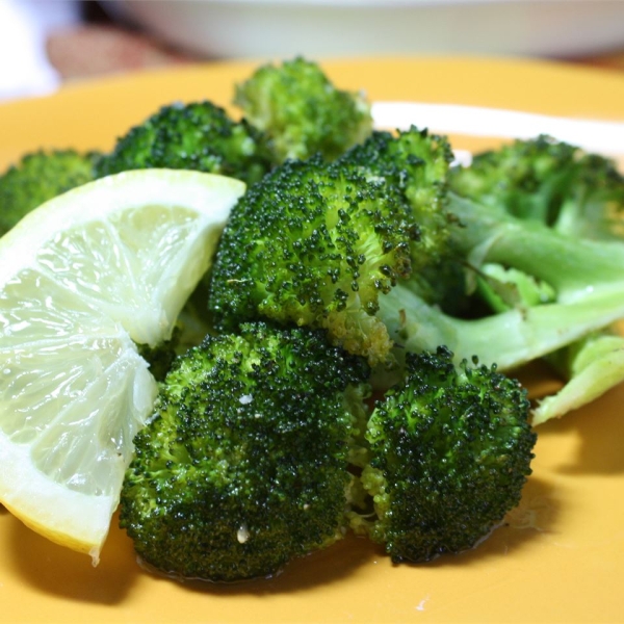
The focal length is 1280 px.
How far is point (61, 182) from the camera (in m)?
0.26
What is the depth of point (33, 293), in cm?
20.5
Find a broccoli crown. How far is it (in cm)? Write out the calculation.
Position in the image: (245, 455)
Endpoints: (164, 571), (325, 338)
Size in pixels = sqrt((325 - 164)^2 + (571 - 338)^2) = 283 px
Real size: about 4.3 cm
Depth = focal length * real size / size in pixels = 1280 * 4.3 / 283 = 19.4 cm
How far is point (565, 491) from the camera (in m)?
0.21
